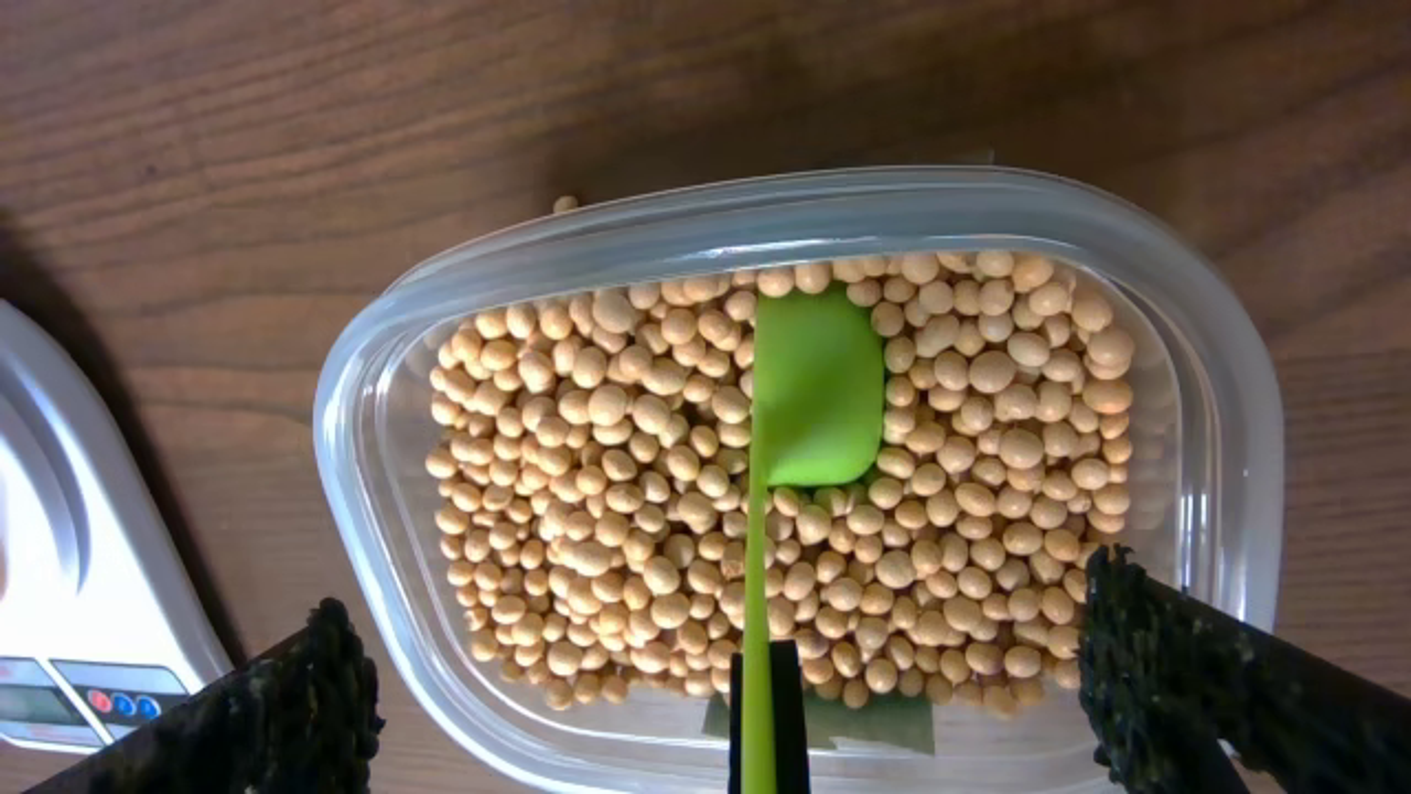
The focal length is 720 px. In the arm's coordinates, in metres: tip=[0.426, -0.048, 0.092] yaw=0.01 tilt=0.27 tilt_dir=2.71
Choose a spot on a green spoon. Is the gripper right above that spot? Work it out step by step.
Green spoon: pixel (816, 440)
Spot straight below the gripper: (762, 493)
Error right in the picture ~ 0.010 m
Error up in the picture ~ 0.013 m
Picture right, in the arm's axes = (cos(yaw), sin(yaw)) = (cos(0.01), sin(0.01)) = (1.000, 0.010)
Picture up, in the arm's axes = (-sin(yaw), cos(yaw)) = (-0.010, 1.000)
Move = error right * picture right + error up * picture up = 0.010 * (1.000, 0.010) + 0.013 * (-0.010, 1.000) = (0.010, 0.013) m
New position = tip + move = (0.426, -0.048) + (0.010, 0.013) = (0.436, -0.035) m
Distance to move = sqrt(0.010**2 + 0.013**2) = 0.016 m
Lined up (within 0.02 m)? 0.016 < 0.02, so yes
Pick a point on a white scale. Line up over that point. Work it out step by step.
White scale: pixel (111, 647)
Spot straight below the gripper: (762, 493)
Error right in the picture ~ -0.253 m
Error up in the picture ~ -0.115 m
Picture right, in the arm's axes = (cos(yaw), sin(yaw)) = (cos(0.01), sin(0.01)) = (1.000, 0.010)
Picture up, in the arm's axes = (-sin(yaw), cos(yaw)) = (-0.010, 1.000)
Move = error right * picture right + error up * picture up = -0.253 * (1.000, 0.010) + (-0.115) * (-0.010, 1.000) = (-0.252, -0.118) m
New position = tip + move = (0.426, -0.048) + (-0.252, -0.118) = (0.174, -0.166) m
Distance to move = sqrt((-0.252)**2 + (-0.118)**2) = 0.278 m
Lined up already (within 0.02 m)? 0.278 >= 0.02, so no
